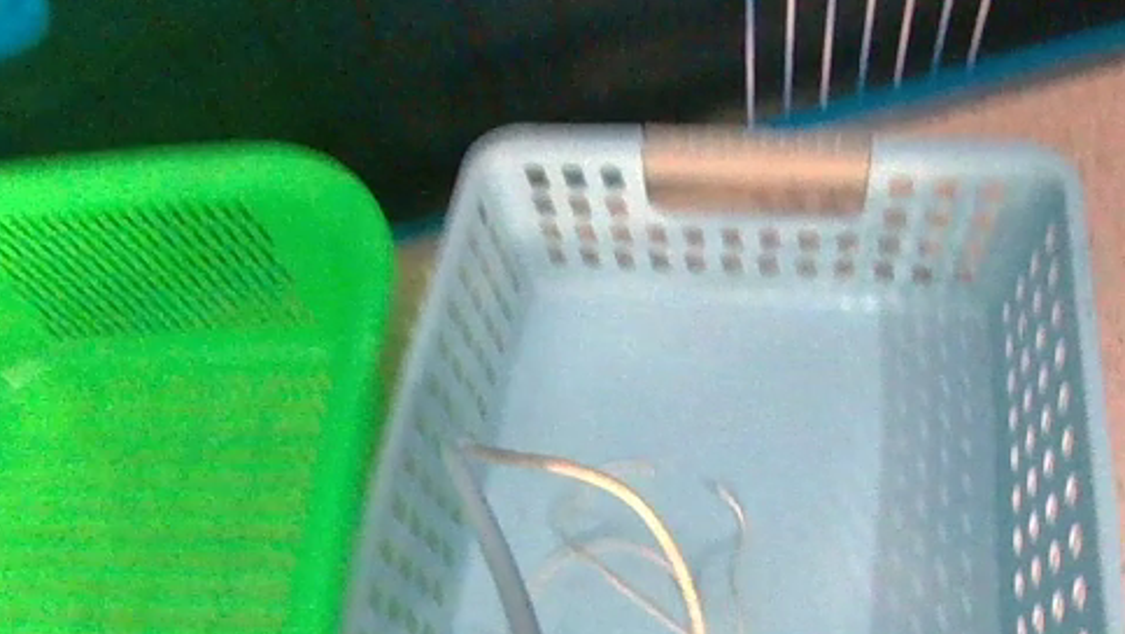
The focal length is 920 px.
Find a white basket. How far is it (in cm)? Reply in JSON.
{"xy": [876, 367], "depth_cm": 35.9}
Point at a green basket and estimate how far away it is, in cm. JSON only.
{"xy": [89, 374], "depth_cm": 42.6}
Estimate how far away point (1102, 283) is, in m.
0.363
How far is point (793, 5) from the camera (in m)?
0.394
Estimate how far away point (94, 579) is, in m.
0.375
